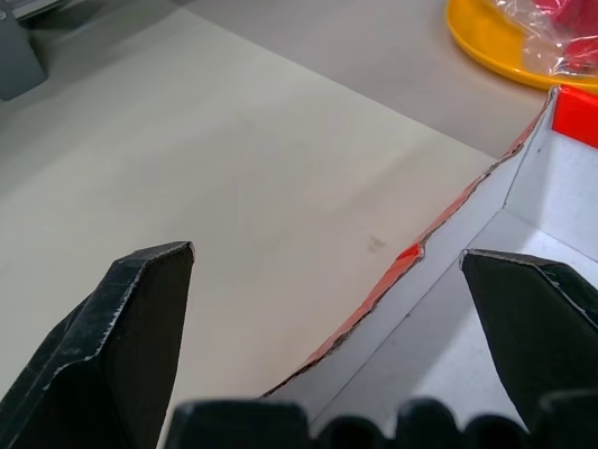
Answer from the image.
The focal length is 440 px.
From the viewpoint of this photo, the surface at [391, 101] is 34.6 cm away.
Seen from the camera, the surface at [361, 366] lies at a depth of 20.7 cm.
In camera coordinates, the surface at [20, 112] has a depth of 36.3 cm.
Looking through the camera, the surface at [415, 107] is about 34.0 cm away.
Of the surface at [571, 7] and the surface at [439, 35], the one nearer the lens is the surface at [571, 7].
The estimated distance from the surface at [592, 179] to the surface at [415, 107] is 15.7 cm.
